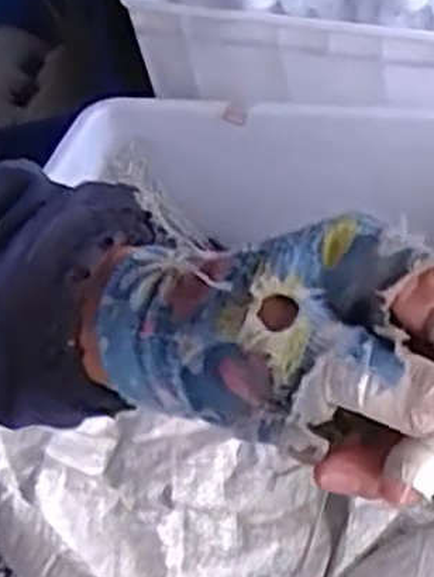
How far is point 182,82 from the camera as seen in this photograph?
3.403ft

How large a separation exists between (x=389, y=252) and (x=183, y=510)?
9.28 inches

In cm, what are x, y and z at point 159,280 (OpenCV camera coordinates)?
(-1.8, -0.3, 30.9)

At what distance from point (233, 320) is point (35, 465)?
0.24 m

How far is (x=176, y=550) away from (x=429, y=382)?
0.23 metres

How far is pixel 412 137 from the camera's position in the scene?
2.977 feet

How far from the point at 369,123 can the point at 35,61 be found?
39.78 inches

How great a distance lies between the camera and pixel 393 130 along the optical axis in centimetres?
91.0

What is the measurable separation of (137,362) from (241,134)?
0.68 m

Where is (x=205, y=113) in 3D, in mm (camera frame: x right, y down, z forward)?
(-13, -181, 968)

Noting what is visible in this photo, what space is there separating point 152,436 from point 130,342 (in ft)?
0.76

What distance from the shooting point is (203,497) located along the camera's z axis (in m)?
0.48

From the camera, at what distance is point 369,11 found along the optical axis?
3.195 feet

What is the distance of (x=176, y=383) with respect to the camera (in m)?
0.31

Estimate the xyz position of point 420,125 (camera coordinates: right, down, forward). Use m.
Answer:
(0.198, -0.158, 0.895)

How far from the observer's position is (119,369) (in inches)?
12.61

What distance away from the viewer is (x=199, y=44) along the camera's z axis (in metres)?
1.01

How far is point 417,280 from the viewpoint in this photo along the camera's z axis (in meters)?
0.27
